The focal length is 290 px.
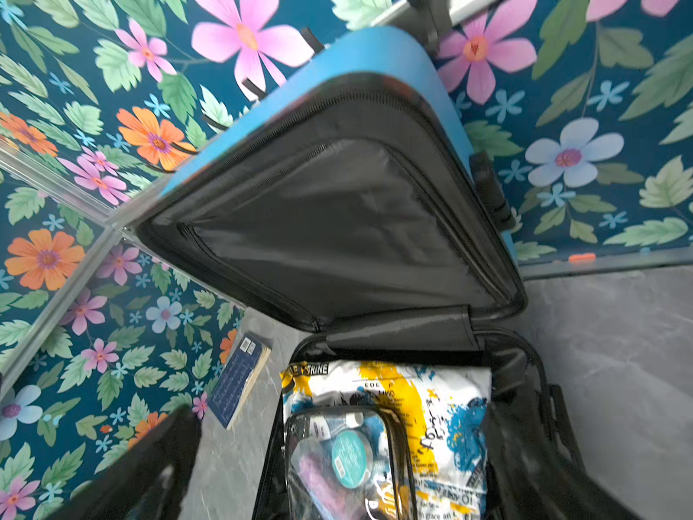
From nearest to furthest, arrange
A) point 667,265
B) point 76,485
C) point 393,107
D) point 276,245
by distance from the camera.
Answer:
point 393,107
point 276,245
point 667,265
point 76,485

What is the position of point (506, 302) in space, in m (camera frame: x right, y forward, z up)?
(0.179, 0.333, -0.044)

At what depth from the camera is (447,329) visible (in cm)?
39.2

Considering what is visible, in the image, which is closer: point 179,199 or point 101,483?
point 101,483

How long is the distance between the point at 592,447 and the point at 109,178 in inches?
33.60

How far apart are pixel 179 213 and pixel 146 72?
0.194 m

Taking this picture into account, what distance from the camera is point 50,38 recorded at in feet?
1.098

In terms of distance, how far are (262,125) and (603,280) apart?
0.478 metres

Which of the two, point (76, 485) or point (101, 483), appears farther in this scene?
point (76, 485)

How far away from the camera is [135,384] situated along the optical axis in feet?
2.330

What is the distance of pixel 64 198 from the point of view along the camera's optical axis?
2.019 feet

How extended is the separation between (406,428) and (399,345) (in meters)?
0.104

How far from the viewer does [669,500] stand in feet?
0.963

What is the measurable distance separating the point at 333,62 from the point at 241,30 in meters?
0.191

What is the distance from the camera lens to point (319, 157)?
0.212 meters

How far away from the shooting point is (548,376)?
39.4 cm

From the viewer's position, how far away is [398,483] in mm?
341

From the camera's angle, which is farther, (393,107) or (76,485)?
(76,485)

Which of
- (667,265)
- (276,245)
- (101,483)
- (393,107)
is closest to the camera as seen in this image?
(101,483)

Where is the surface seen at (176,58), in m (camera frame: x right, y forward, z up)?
(-0.198, 0.327, 0.220)

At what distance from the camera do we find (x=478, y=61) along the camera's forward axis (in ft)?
0.912

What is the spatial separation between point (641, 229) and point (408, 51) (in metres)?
0.417

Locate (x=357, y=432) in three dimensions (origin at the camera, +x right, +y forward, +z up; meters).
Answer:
(0.015, 0.389, -0.212)
